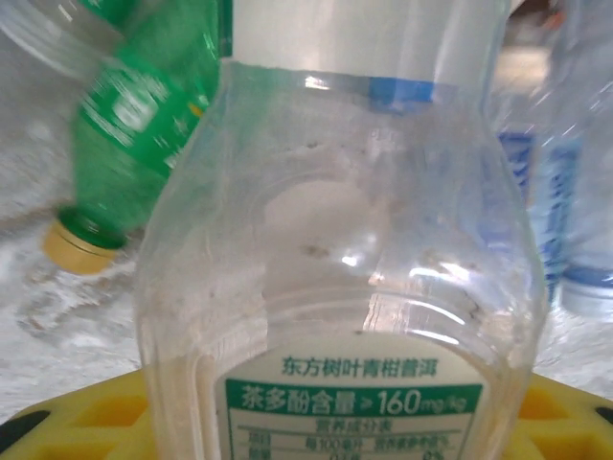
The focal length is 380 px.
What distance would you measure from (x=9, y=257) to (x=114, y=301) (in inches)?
2.36

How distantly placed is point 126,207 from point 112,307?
3.31 inches

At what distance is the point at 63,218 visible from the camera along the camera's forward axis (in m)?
0.159

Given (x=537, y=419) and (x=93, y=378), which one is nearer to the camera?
(x=537, y=419)

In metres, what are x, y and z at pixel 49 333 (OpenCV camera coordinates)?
(-0.148, 0.058, 0.210)

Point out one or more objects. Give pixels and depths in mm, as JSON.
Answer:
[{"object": "white cap", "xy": [586, 299], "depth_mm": 186}]

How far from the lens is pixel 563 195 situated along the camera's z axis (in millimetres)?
155

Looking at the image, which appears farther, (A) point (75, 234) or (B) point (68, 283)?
(B) point (68, 283)

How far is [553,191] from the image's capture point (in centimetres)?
15.3

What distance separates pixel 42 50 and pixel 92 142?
0.053 meters

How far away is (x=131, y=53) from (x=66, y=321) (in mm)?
154

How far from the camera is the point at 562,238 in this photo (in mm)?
160

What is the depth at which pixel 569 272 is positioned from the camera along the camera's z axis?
187 mm

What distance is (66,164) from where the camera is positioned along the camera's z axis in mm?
195

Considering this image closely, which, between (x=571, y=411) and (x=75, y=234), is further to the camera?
(x=75, y=234)

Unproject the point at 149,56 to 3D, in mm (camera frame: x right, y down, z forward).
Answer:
(-60, -65, 139)

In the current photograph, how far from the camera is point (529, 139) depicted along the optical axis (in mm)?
149

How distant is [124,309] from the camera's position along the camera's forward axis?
21.0cm
